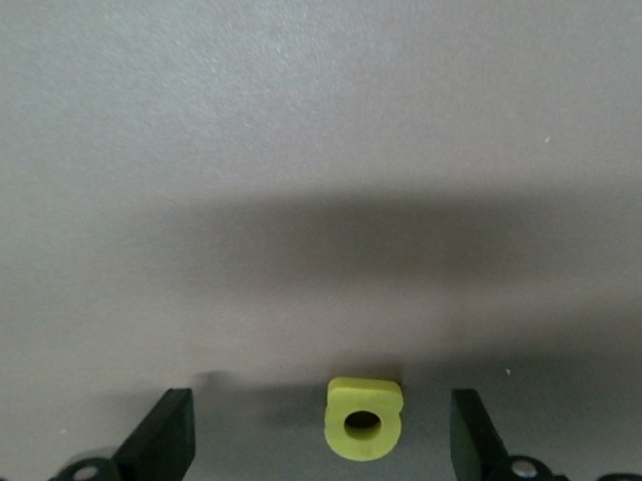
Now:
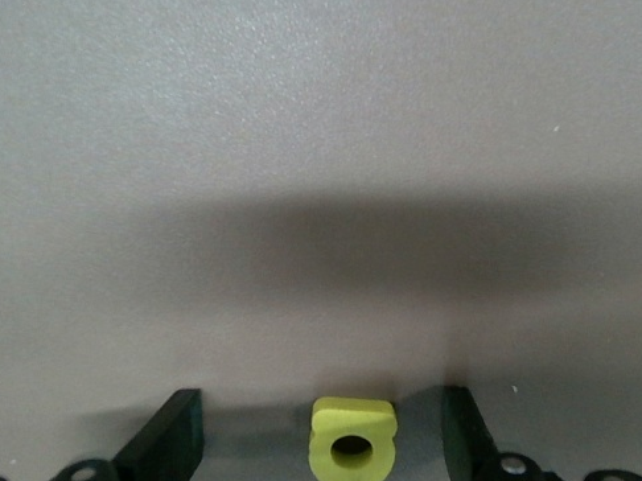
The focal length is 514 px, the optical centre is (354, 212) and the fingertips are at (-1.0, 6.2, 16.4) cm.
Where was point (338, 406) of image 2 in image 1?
[350, 385]
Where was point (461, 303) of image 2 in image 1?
[461, 294]
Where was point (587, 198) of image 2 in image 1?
[574, 202]
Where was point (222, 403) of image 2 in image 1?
[246, 383]
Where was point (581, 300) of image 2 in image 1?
[569, 293]
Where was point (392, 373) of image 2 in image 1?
[399, 355]
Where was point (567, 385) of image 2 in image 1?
[556, 368]
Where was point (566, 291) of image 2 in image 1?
[554, 284]
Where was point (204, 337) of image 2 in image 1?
[230, 324]
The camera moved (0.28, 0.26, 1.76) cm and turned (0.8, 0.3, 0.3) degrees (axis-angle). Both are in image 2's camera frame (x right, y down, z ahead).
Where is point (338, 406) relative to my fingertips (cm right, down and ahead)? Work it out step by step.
Same point in image 1: (350, 385)
Lens distortion: small
Without the rotation = (350, 385) rotated by (-0.8, -0.3, -0.3) degrees = (348, 393)
Shift in y = 393 - 406 = -13 px
Pixels from centre = 393 - 212 = 181 px
Depth = (focal length · move down - pixels from centre · move ahead) / shift = (514 · 0.26 - 181 · 1.76) / (-13) = (133.64 - 318.56) / (-13) = -184.92 / (-13) = 14.2 cm
Right of the camera = (x - centre x) · depth / focal length = (338 - 354) · 14.2 / 514 = -0.4 cm
Down from the camera = (y - centre y) · depth / focal length = (406 - 212) · 14.2 / 514 = 5.4 cm
Offset = (right, down, depth) - fingertips = (-0.4, 5.4, 14.2) - (-1.0, 6.2, 16.4) = (0.6, -0.8, -2.2) cm
Between the fingers? maybe
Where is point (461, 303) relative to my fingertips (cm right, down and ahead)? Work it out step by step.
Same point in image 1: (461, 294)
Lens distortion: small
Without the rotation = (461, 294) rotated by (-0.8, -0.3, -0.3) degrees = (459, 301)
Shift in x = 459 - 461 = -2 px, too small to triangulate
Depth ≈ 14.7 cm
Right of the camera = (x - centre x) · depth / focal length = (461 - 354) · 14.7 / 514 = 3.1 cm
Down from the camera = (y - centre y) · depth / focal length = (303 - 212) · 14.7 / 514 = 2.6 cm
Offset = (right, down, depth) - fingertips = (3.1, 2.6, 14.7) - (-1.0, 6.2, 16.4) = (4.1, -3.6, -1.7) cm
Between the fingers? no
